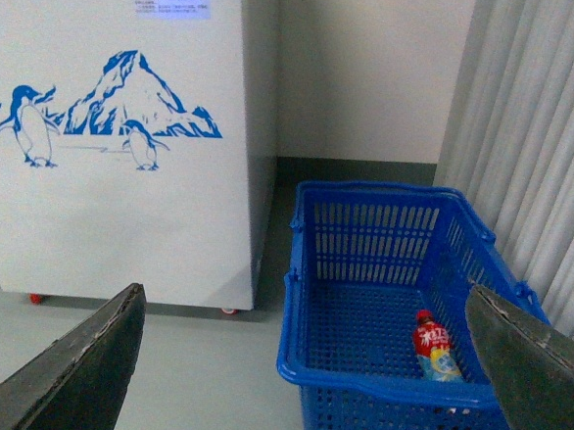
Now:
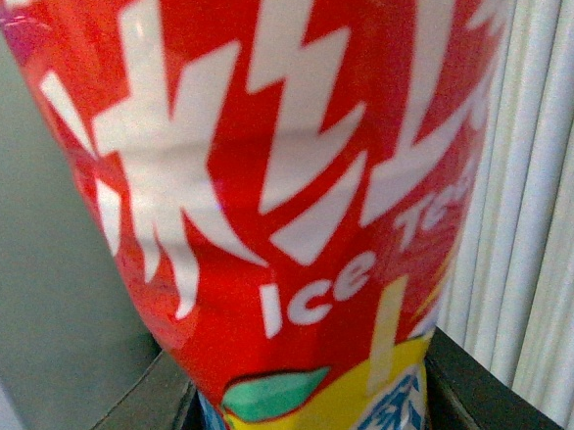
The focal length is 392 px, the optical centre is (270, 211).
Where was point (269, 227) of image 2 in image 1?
out of view
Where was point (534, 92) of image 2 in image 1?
out of view
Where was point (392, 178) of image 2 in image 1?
out of view
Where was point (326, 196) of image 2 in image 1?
out of view
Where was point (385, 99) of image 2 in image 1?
out of view
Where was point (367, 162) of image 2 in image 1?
out of view
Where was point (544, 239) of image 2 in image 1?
out of view
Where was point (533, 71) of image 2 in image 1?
out of view
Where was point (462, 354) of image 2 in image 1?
on the gripper
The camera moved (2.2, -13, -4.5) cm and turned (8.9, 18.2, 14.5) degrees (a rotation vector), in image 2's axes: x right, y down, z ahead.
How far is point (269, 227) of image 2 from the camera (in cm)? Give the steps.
In image 1: out of view, so can't triangulate
Depth by eye ≈ 5.1 cm
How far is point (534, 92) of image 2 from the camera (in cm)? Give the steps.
In image 1: out of view, so can't triangulate
Depth by eye ≈ 35.2 cm
